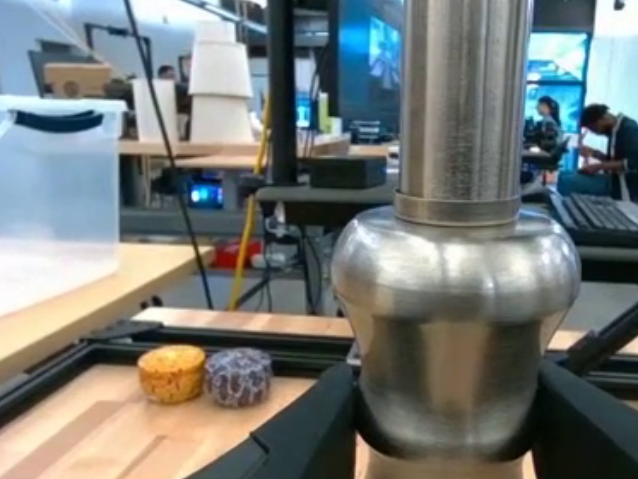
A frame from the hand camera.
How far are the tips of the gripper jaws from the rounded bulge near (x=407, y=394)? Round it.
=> About 2 cm.
